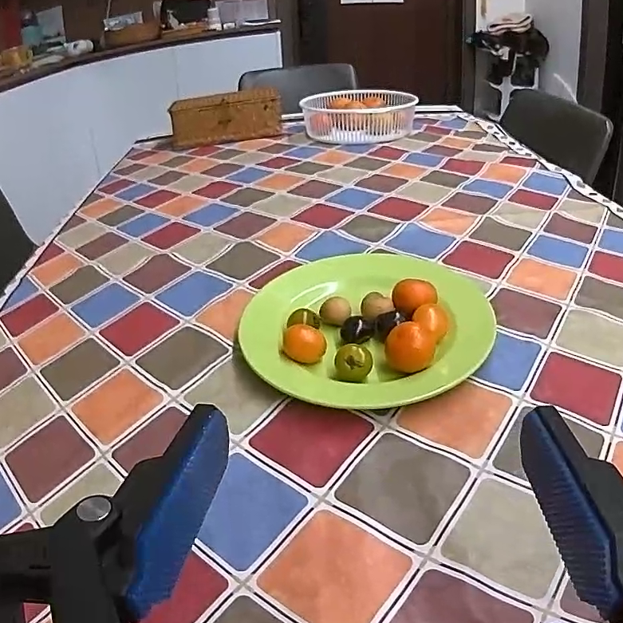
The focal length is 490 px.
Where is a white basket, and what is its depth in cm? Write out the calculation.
Location: (386, 122)
Endpoints: (303, 119), (415, 115)
Span in the image = √((415 − 303)² + (119 − 115)²) = 112 px
Actual span ≈ 23.7 cm
Depth = focal length × actual span ÷ span in the image = 490 × 23.7 ÷ 112 = 103.7 cm
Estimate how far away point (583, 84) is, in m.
1.86
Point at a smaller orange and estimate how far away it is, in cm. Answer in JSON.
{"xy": [430, 316], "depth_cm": 40.4}
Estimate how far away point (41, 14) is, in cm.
170.6
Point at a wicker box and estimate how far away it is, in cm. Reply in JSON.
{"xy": [235, 115], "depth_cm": 101.6}
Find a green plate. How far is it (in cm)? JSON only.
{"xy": [350, 277], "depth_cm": 49.2}
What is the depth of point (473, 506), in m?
0.28
